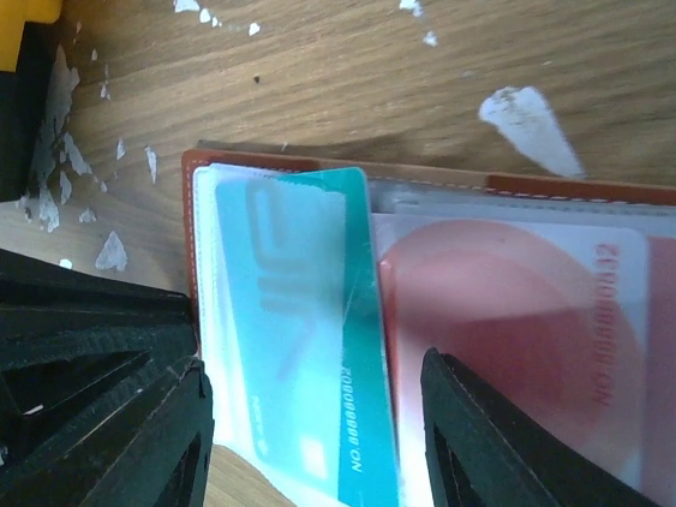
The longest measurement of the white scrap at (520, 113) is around twenty-one millimetres.
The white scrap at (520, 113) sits eighty-eight millimetres from the camera.
